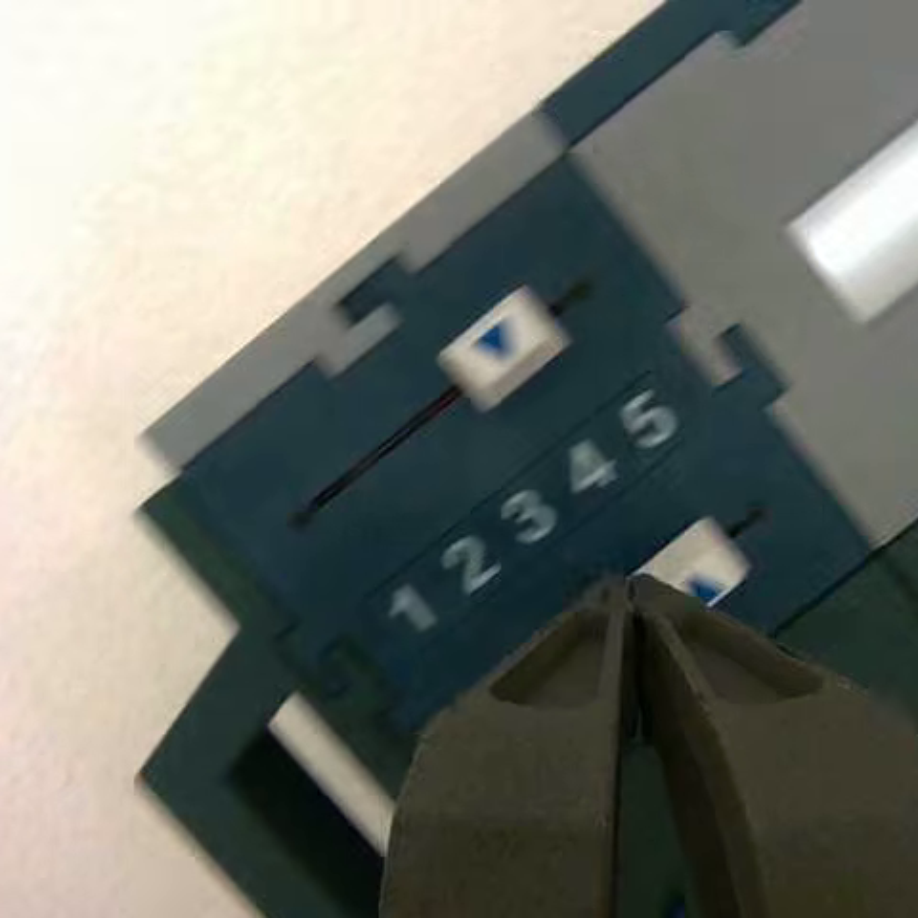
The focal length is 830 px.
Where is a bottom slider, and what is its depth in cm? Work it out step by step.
Location: (706, 565)
Edge pixels: (672, 542), (720, 599)
Span in pixels = √((720 − 672)² + (599 − 542)²) = 75 px
True span ≈ 1.4 cm
Distance from the camera = focal length × true span / span in pixels = 830 × 1.4 / 75 = 15.5 cm
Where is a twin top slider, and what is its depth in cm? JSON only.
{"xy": [502, 349], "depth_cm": 14.5}
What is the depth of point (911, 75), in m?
0.158
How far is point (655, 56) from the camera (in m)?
0.156
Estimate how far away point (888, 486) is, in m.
0.164
